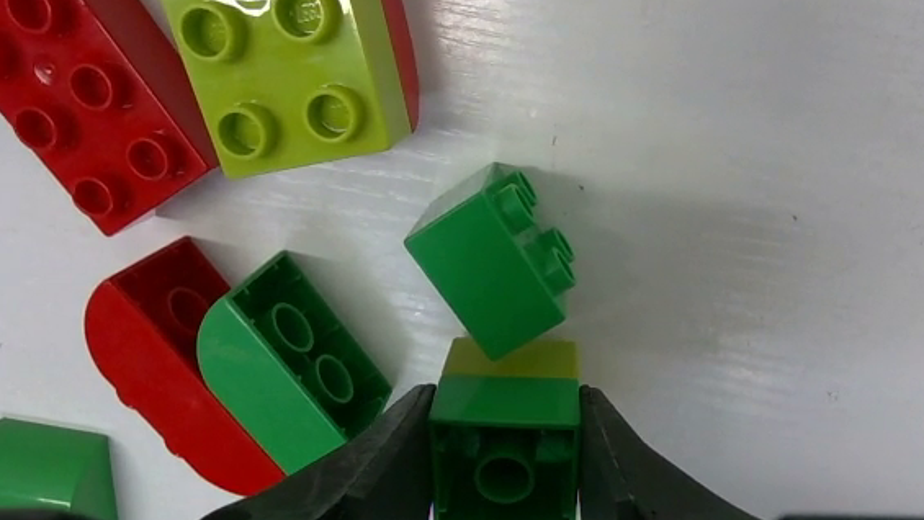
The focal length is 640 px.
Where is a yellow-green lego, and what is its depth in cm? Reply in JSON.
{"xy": [280, 48], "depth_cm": 10.5}
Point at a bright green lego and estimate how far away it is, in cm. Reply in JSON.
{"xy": [504, 460], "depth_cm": 13.8}
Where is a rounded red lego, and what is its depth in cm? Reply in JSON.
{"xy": [149, 355], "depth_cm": 13.9}
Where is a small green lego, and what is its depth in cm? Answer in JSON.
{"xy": [488, 257], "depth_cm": 12.5}
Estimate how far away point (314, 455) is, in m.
0.15
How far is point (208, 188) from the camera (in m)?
0.15
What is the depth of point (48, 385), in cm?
18.0
